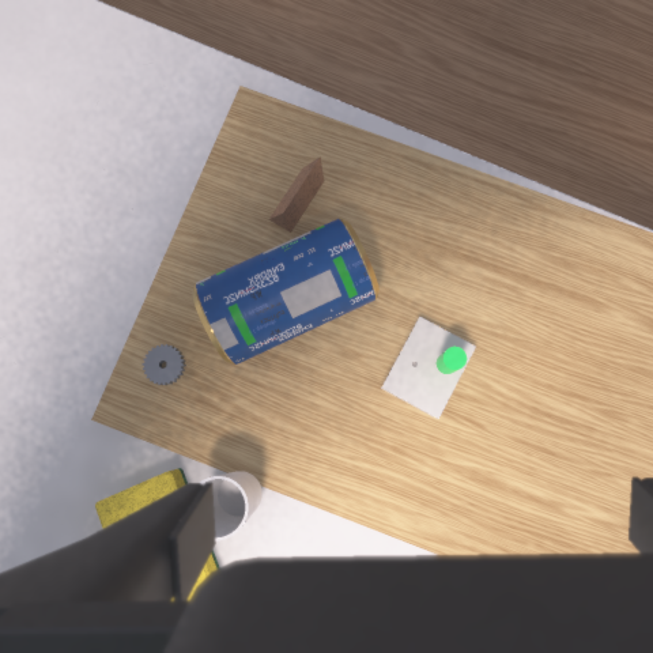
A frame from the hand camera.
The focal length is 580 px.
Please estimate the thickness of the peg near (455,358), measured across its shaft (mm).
About 17 millimetres
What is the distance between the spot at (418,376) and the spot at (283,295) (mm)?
About 121 millimetres
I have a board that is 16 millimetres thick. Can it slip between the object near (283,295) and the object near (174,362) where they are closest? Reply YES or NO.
YES
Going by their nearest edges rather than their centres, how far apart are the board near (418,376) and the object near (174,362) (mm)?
About 152 millimetres
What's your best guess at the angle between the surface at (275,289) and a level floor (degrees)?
About 6°
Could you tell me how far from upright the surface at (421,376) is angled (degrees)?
About 90°
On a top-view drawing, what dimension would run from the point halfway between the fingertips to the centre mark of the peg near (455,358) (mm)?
About 80 millimetres
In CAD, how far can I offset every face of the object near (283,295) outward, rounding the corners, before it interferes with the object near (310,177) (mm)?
About 18 millimetres
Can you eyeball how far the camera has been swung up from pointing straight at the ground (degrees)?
About 10°
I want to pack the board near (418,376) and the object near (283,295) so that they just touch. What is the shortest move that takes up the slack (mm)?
About 37 millimetres
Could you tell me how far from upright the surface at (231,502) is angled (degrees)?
About 90°
